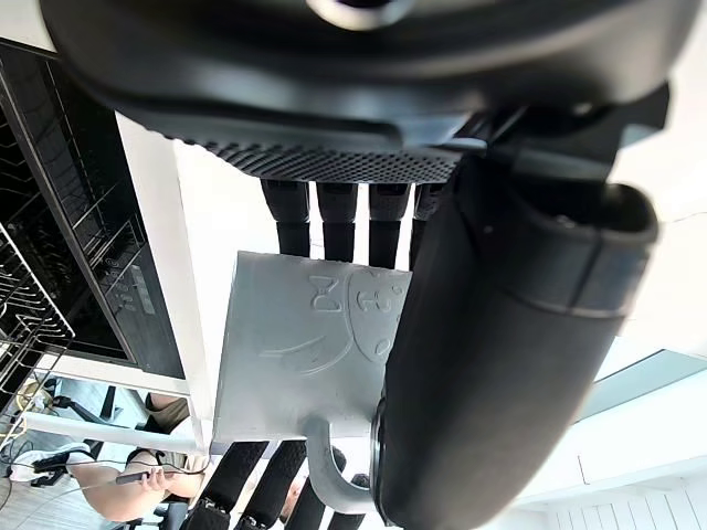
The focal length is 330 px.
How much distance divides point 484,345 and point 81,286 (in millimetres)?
613

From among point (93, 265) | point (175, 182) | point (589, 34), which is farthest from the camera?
point (93, 265)

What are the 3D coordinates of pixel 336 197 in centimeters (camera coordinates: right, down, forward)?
(-1.2, -3.0, 12.0)

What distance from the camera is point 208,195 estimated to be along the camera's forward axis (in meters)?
0.316

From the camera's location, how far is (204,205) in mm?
317

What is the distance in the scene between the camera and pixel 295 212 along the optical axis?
0.125m

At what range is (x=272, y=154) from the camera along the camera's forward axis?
73 millimetres

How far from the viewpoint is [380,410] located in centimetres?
8.8

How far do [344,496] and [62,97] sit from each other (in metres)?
0.364

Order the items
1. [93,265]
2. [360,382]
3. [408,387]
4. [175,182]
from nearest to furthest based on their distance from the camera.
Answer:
[408,387] → [360,382] → [175,182] → [93,265]

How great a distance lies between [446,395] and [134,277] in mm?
504

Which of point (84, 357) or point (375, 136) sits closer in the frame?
point (375, 136)

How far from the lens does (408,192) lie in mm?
117

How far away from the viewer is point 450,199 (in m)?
0.048

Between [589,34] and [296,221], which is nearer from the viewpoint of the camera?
[589,34]

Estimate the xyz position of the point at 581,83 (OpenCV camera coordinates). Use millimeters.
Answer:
(26, -24, 41)

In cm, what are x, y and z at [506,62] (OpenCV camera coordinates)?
(1.6, -2.5, 3.8)

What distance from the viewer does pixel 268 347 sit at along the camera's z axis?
10.7cm

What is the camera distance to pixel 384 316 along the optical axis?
0.389 ft

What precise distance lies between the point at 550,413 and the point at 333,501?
76 mm

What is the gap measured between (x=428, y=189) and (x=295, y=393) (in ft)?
0.271

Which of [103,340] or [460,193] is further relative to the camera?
[103,340]

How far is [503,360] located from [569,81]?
37 millimetres
